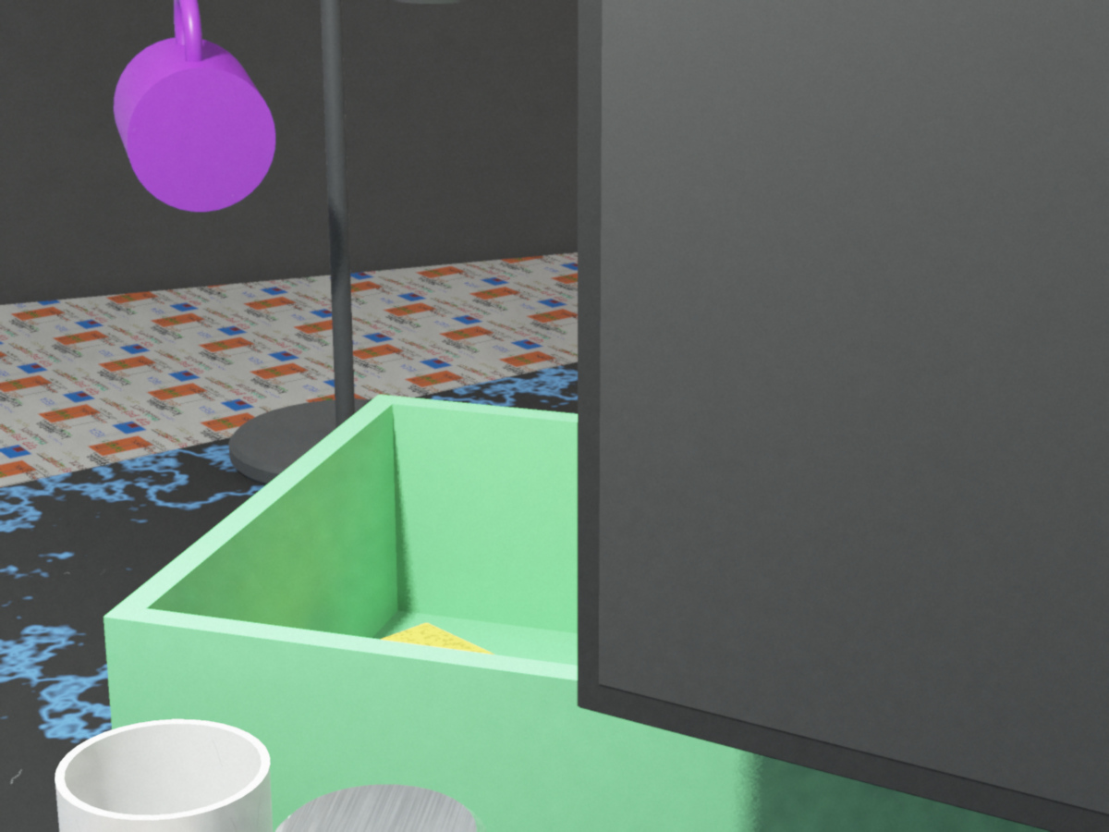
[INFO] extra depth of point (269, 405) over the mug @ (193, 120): 2.20 metres
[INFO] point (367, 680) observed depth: 0.86 metres
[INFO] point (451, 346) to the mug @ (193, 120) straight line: 2.50 metres
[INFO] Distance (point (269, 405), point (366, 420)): 2.33 metres
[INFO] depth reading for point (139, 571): 1.25 metres
